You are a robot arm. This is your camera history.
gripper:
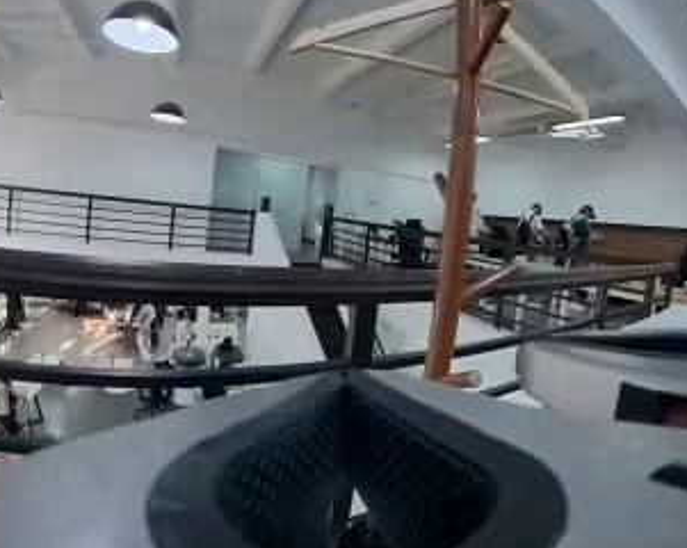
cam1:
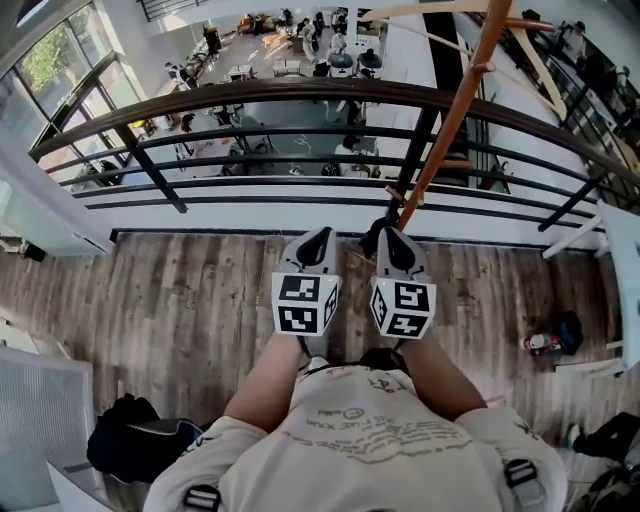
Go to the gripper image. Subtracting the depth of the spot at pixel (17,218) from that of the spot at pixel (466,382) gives -4.57m.
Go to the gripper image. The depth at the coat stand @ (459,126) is 0.39m.
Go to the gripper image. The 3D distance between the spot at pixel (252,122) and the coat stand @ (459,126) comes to 6.77m.
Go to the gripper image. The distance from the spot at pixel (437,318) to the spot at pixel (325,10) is 5.18m.
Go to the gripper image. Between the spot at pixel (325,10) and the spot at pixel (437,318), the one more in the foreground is the spot at pixel (437,318).
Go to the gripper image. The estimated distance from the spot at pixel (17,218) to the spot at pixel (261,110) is 5.23m.
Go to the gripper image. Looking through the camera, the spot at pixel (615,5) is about 1.17m away.
